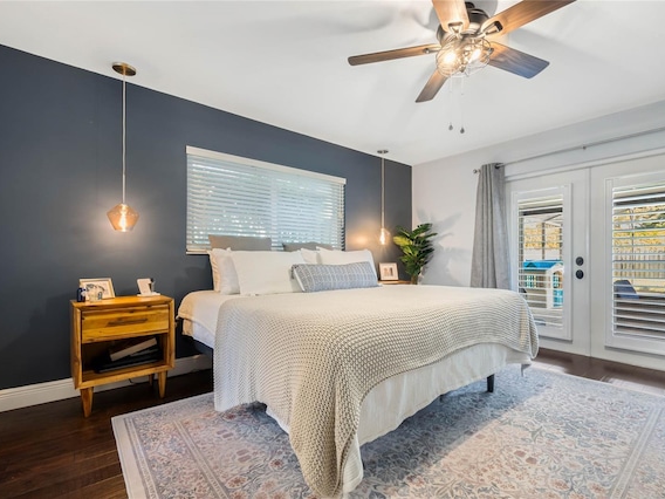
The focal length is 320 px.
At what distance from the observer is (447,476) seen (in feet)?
5.12

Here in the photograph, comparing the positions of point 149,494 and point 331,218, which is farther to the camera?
point 331,218

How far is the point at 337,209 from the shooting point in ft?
14.2

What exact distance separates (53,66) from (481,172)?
14.9 ft

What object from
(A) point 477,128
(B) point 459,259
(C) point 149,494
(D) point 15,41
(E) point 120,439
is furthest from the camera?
(B) point 459,259

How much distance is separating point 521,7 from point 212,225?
2.89 meters

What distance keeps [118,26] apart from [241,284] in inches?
76.0

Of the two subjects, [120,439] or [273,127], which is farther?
[273,127]

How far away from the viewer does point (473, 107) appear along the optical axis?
10.6 feet

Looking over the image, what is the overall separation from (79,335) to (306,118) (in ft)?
9.04

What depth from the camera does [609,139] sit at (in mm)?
3302

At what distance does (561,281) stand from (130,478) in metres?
4.27

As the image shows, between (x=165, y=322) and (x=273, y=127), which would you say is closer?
(x=165, y=322)

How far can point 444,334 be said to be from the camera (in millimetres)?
1798

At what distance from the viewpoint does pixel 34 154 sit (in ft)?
8.01

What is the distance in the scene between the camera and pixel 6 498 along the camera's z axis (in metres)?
1.45

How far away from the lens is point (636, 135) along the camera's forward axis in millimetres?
3147

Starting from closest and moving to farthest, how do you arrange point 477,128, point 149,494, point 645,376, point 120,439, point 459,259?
point 149,494 < point 120,439 < point 645,376 < point 477,128 < point 459,259

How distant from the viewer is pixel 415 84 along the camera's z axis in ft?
9.11

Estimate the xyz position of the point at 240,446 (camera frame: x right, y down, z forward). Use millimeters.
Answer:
(-517, 1115, 1837)

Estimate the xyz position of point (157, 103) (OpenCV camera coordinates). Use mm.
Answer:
(-1576, -1315, 2951)

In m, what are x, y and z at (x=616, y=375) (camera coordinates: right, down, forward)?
(2.58, 1.14, 2.87)

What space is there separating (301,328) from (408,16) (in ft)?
6.47
